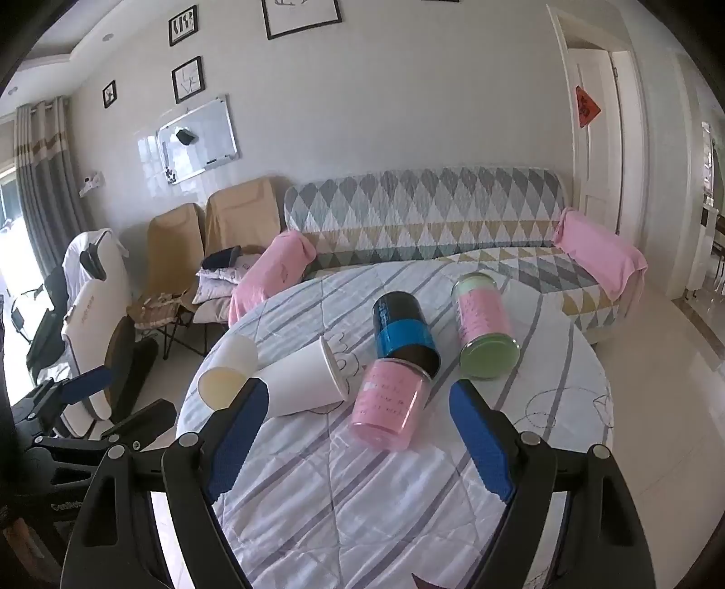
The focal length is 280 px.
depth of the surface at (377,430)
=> 0.201 m
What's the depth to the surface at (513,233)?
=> 1.241 m
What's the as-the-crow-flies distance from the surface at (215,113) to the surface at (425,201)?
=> 1.304 m
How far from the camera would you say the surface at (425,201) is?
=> 1.252 m
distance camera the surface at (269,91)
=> 1.114 m
